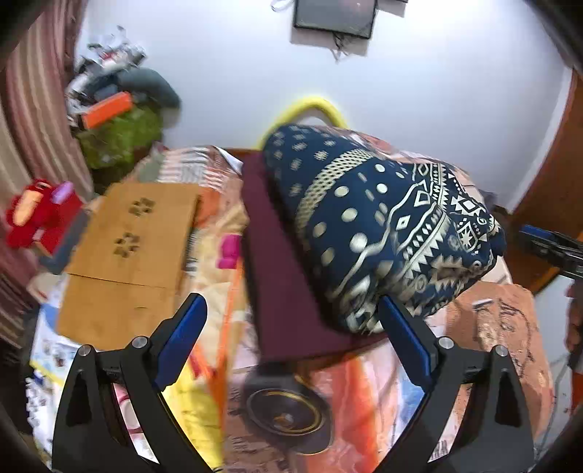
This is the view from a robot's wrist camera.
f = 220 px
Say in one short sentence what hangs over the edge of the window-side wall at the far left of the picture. It is a brownish striped curtain.
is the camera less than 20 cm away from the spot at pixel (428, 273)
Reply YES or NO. YES
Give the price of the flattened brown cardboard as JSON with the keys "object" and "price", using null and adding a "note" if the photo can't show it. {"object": "flattened brown cardboard", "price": null, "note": "The price can't be told from the photo."}
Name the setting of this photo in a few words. A cluttered bedroom
